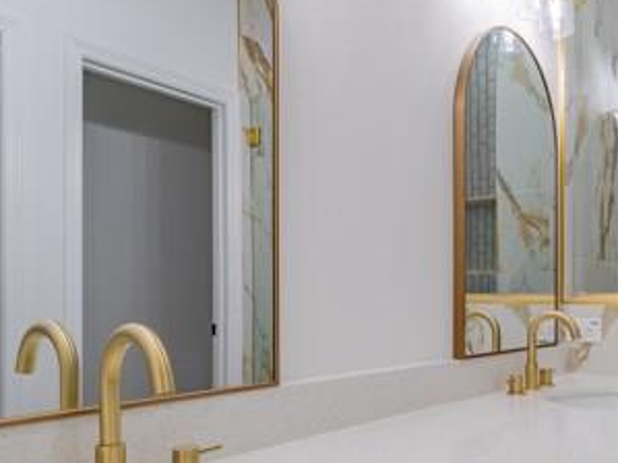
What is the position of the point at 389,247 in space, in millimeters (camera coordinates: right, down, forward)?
(171, 34, 1264)

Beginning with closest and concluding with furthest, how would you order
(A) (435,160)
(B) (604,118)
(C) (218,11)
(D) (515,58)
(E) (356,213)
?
(C) (218,11) → (E) (356,213) → (A) (435,160) → (D) (515,58) → (B) (604,118)

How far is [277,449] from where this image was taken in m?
0.96

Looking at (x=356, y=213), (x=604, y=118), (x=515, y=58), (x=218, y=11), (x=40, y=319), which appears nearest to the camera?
(x=40, y=319)

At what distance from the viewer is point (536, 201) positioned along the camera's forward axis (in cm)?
177

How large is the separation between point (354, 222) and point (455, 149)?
1.37ft

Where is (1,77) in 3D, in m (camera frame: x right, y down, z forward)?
(-0.35, -0.17, 0.78)

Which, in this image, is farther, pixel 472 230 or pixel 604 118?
pixel 604 118

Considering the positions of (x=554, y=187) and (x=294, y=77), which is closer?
(x=294, y=77)

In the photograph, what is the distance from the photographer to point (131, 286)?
0.86 m

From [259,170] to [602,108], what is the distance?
1522mm

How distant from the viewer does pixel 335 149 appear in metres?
1.17

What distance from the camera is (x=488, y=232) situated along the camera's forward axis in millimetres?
1535

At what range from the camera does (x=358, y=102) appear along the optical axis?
1225mm

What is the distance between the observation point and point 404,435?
1.03 meters

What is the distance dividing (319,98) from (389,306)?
43 cm

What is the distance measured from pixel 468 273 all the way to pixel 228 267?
27.7 inches

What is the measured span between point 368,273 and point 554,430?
460mm

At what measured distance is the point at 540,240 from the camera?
177cm

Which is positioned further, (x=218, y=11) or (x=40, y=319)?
(x=218, y=11)

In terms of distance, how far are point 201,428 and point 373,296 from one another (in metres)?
0.46

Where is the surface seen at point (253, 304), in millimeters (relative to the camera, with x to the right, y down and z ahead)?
(-84, 119, 982)

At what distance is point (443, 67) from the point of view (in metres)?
1.46
